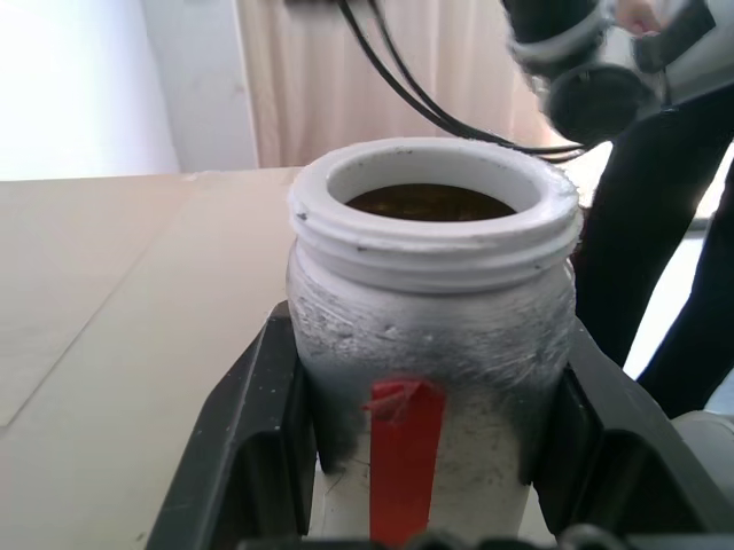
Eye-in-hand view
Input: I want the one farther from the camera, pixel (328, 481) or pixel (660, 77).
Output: Pixel (660, 77) is farther.
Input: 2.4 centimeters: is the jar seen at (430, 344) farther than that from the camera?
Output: Yes
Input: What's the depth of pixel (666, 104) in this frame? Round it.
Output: Maybe 29 centimeters.
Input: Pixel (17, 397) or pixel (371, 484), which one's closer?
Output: I'd say pixel (371, 484).
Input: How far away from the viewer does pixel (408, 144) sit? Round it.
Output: 7 centimeters.
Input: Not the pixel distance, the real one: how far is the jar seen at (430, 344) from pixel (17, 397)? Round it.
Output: Looks like 33 centimeters.
